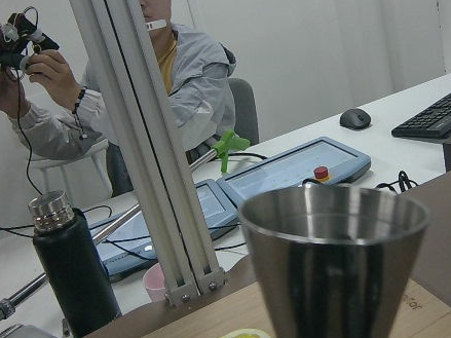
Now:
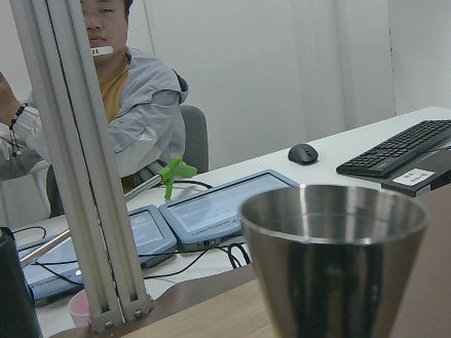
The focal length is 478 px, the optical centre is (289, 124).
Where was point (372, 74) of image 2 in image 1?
[418, 31]
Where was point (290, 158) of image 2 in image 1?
[342, 124]
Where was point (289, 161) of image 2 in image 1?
[341, 127]
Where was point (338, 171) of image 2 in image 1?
[394, 133]
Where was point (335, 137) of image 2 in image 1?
[386, 99]
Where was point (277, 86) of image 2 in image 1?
[320, 52]
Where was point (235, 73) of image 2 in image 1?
[277, 42]
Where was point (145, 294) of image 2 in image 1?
[218, 267]
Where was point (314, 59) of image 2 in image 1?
[356, 20]
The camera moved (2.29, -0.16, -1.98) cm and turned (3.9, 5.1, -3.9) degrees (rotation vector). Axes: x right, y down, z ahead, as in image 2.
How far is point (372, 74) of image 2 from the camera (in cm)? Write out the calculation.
In image 1: (418, 31)
Lens distortion: small
Without the rotation = (418, 31) rotated by (-3.9, -5.1, 3.9) degrees = (377, 73)
Shift in x = 377 - 372 = 5 px, too small to triangulate
Estimated depth ≈ 243.6 cm
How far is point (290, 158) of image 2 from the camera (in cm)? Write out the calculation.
In image 1: (342, 124)
Lens distortion: small
Without the rotation = (342, 124) rotated by (-3.9, -5.1, 3.9) degrees = (298, 159)
Shift in x = 298 - 290 = 8 px, too small to triangulate
Estimated depth ≈ 135.0 cm
